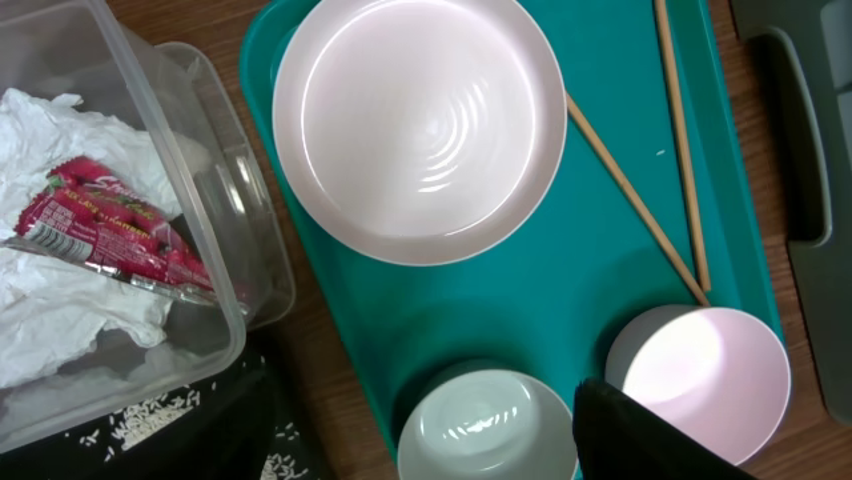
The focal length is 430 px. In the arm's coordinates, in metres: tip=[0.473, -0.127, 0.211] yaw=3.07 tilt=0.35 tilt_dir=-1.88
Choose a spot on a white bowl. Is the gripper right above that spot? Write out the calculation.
White bowl: pixel (696, 362)
Spot straight below the gripper: (401, 258)
Offset right in the picture ~ 0.228 m
Offset up in the picture ~ -0.083 m
Picture right, in the arm's axes = (cos(yaw), sin(yaw)) = (cos(3.07), sin(3.07)) = (-0.997, 0.072)
Picture up, in the arm's axes = (-sin(yaw), cos(yaw)) = (-0.072, -0.997)
Move = offset right * picture right + offset up * picture up = 0.228 * (-0.997, 0.072) + (-0.083) * (-0.072, -0.997) = (-0.221, 0.099) m
Target = tip + move = (0.473, -0.127) + (-0.221, 0.099) = (0.252, -0.028) m
Length of the move = sqrt((-0.221)**2 + 0.099**2) = 0.242 m
Lined up (within 0.02 m)? 0.242 >= 0.02, so no
